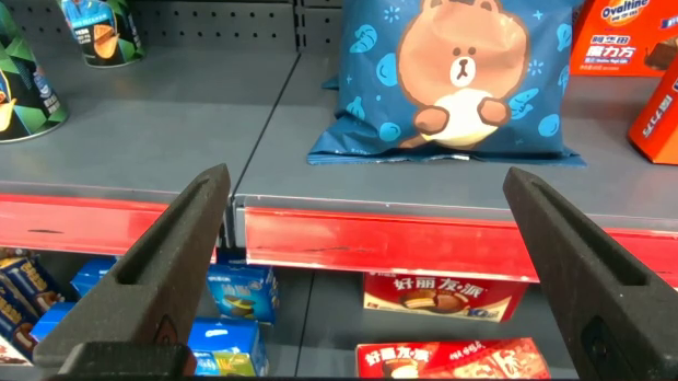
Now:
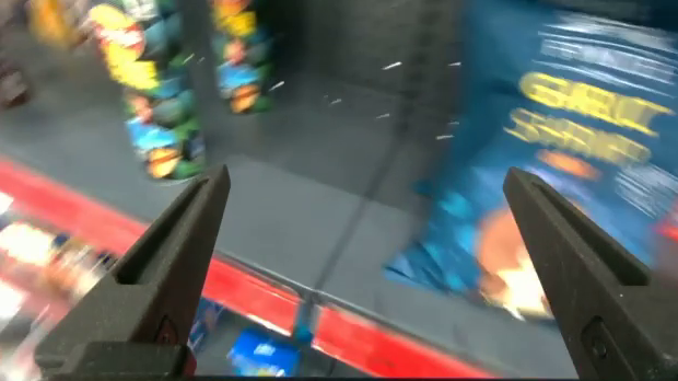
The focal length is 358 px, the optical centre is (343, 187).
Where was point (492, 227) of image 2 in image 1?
[408, 47]
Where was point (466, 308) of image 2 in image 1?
[410, 167]
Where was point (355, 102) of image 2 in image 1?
[242, 29]
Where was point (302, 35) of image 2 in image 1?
out of view
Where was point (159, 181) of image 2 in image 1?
[2, 140]
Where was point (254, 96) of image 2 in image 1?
[115, 37]
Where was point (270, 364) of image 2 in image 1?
[226, 345]
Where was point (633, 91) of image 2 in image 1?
out of view
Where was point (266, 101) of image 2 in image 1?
[135, 46]
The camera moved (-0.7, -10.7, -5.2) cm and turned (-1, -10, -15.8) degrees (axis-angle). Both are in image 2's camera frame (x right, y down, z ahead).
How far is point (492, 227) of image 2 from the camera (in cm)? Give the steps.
Match in image 1: (408, 47)
Lens distortion: small
With the camera's turn undone = (408, 47) rotated by (1, 10, 15.8) degrees = (515, 65)
Disparity in y = 65 - 227 = -162 px
Pixels from centre = 65 - 187 = -122 px
Depth = (focal length * move down - pixels from centre * move ahead) / disparity = (358 * (-10.7) - (-122) * (-5.2)) / (-162) = (-3830.6 - 634.4) / (-162) = -4465 / (-162) = 27.6 cm
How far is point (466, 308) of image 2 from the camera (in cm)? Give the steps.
Match in image 1: (410, 167)
Lens distortion: small
With the camera's turn undone = (410, 167) rotated by (1, 10, 15.8) degrees = (481, 188)
Disparity in y = 188 - 308 = -120 px
Pixels from centre = 188 - 187 = 1 px
Depth = (focal length * move down - pixels from centre * move ahead) / disparity = (358 * (-10.7) - 1 * (-5.2)) / (-120) = (-3830.6 - (-5.2)) / (-120) = -3825.4 / (-120) = 31.9 cm
